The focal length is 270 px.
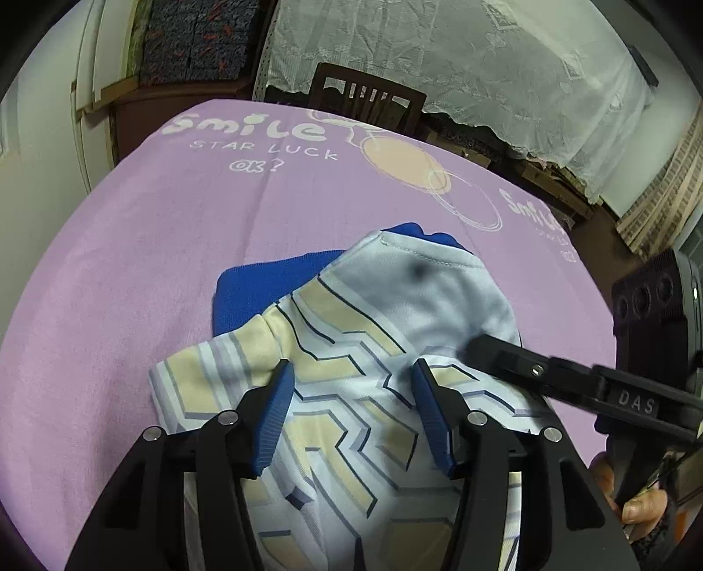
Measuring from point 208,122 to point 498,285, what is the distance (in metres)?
0.437

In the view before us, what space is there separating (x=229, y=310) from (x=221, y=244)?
5.9cm

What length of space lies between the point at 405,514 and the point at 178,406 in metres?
0.108

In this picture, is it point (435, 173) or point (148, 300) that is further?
point (435, 173)

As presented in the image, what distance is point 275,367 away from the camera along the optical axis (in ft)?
0.360

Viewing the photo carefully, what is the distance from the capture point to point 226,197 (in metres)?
0.208

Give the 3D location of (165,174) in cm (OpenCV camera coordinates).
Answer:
(-18.8, -12.4, 20.3)

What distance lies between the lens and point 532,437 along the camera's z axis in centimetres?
6.6

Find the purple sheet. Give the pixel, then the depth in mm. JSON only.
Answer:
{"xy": [175, 219], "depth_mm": 175}

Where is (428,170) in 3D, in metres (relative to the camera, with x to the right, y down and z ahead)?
(0.120, -0.203, 0.386)

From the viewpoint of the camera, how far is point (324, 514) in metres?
0.082

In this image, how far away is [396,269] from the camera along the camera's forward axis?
0.126 meters

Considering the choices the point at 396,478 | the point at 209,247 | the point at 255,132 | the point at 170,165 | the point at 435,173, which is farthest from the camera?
the point at 435,173

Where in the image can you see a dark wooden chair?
(364, 94)

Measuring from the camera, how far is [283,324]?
0.131m

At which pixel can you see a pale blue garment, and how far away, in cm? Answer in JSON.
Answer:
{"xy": [351, 333], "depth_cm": 12.9}

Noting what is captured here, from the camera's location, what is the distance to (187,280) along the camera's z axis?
14.9 cm

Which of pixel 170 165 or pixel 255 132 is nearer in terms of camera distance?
pixel 170 165

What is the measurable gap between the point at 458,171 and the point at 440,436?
48.4 centimetres

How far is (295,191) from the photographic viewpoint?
0.794 ft
